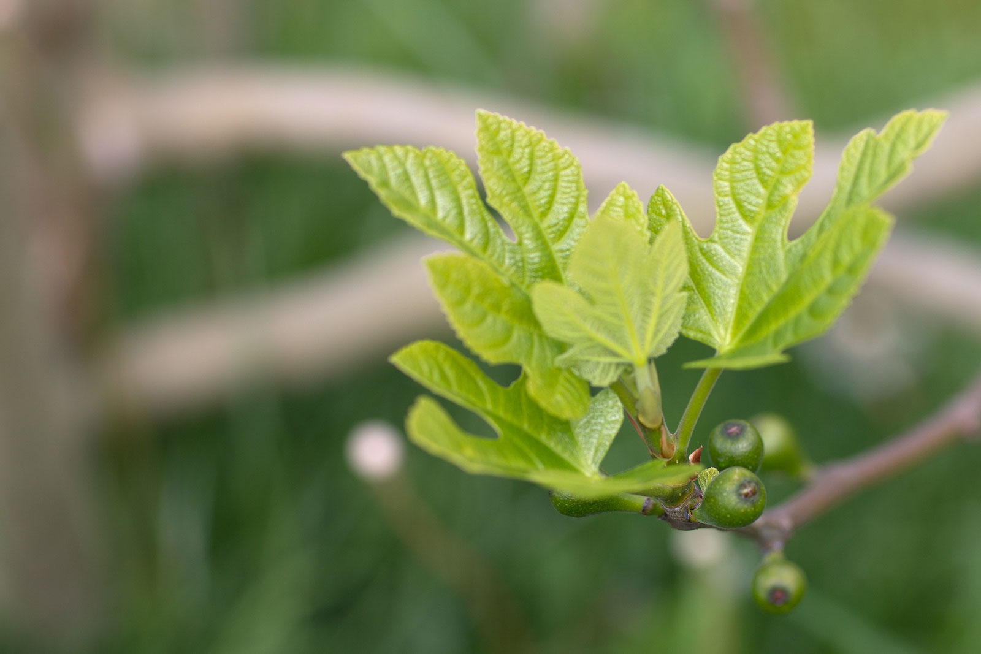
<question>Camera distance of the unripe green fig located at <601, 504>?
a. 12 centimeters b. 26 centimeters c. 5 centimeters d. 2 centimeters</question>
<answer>b</answer>
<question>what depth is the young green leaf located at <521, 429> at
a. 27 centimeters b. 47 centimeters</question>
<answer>a</answer>
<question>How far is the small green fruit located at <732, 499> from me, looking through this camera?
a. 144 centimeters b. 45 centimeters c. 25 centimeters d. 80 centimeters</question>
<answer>c</answer>
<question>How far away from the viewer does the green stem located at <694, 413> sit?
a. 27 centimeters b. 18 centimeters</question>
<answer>a</answer>
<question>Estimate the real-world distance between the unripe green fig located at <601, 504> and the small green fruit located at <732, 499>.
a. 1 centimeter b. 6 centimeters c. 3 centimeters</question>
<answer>c</answer>
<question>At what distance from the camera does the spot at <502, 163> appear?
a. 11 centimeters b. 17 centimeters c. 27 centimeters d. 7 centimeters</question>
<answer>c</answer>
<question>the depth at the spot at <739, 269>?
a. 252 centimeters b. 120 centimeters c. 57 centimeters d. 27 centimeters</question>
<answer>d</answer>
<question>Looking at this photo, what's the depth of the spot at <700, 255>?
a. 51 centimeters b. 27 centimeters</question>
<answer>b</answer>
